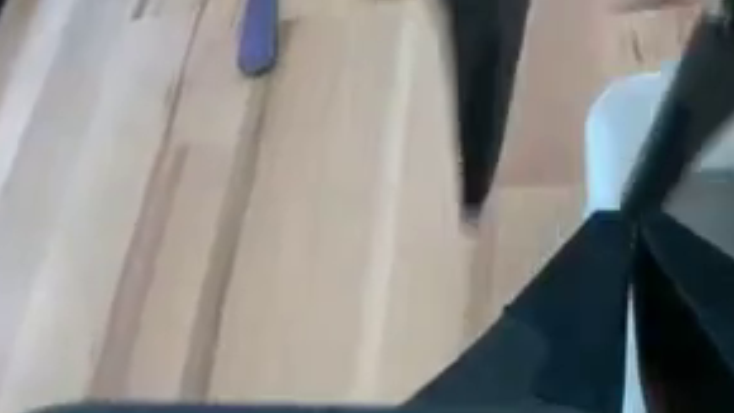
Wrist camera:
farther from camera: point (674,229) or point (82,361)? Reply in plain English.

Probably point (82,361).

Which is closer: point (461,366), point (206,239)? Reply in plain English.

point (461,366)

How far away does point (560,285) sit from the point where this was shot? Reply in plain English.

About 8.1cm.

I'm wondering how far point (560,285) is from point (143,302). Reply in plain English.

That's roughly 34.7cm.

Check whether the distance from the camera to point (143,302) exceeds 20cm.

yes

